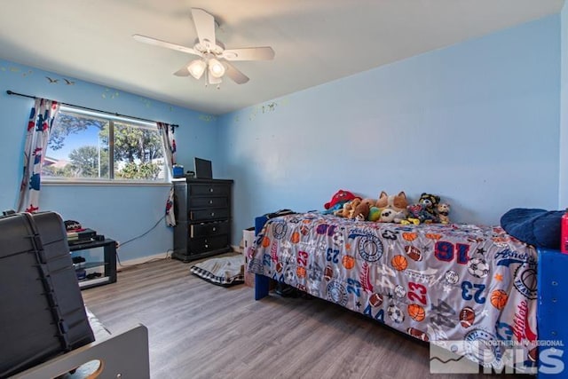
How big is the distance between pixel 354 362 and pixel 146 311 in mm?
1701

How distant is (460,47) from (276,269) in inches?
98.2

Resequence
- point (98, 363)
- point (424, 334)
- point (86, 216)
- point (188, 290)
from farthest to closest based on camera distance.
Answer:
point (86, 216)
point (188, 290)
point (424, 334)
point (98, 363)

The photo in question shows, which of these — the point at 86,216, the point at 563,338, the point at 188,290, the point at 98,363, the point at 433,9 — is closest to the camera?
the point at 98,363

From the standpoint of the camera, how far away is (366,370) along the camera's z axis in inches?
56.2

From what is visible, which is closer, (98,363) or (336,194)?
(98,363)

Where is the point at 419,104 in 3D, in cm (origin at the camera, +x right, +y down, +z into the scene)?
(127, -80, 234)

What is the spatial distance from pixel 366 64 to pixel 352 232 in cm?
176

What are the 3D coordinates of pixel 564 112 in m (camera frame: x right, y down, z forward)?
(1.88, -0.52, 1.67)

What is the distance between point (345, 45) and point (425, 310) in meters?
2.11

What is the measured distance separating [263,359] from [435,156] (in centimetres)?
213

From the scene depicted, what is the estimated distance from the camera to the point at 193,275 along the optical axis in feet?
9.59

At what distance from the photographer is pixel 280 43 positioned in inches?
84.4

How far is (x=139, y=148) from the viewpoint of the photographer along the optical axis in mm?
3498

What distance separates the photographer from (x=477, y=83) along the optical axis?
206 centimetres

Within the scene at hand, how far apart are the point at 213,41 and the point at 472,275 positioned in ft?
7.20

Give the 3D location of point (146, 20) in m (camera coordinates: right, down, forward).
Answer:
(-1.02, -1.25, 1.85)

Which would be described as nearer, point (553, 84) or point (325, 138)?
point (553, 84)

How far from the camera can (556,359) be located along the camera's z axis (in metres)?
1.09

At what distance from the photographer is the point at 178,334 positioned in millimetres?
1785

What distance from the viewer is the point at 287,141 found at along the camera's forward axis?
11.0ft

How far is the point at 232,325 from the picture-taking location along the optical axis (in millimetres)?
1892

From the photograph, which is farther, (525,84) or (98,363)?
(525,84)
